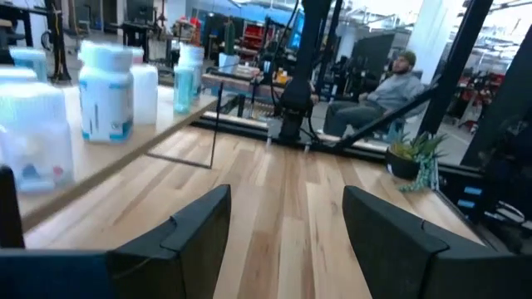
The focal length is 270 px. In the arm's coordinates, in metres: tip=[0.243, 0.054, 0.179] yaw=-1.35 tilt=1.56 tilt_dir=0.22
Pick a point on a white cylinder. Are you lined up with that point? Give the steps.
White cylinder: at (105, 77)
Where the gripper would land, going straight down: below the picture
Gap right in the picture ≈ -0.147 m
Gap up in the picture ≈ 0.130 m
Picture right, in the arm's axes = (cos(yaw), sin(yaw)) = (cos(-1.35), sin(-1.35)) = (0.219, -0.976)
Picture up, in the arm's axes = (-sin(yaw), cos(yaw)) = (0.976, 0.219)
Move = gap right × picture right + gap up × picture up = -0.147 × (0.219, -0.976) + 0.130 × (0.976, 0.219) = (0.095, 0.172) m
Target = tip + move = (0.243, 0.054) + (0.095, 0.172) = (0.338, 0.226) m
Length of the move = √(0.095² + 0.172²) = 0.196 m
Lined up (within 0.02 m)? 0.196 ≥ 0.02, so no
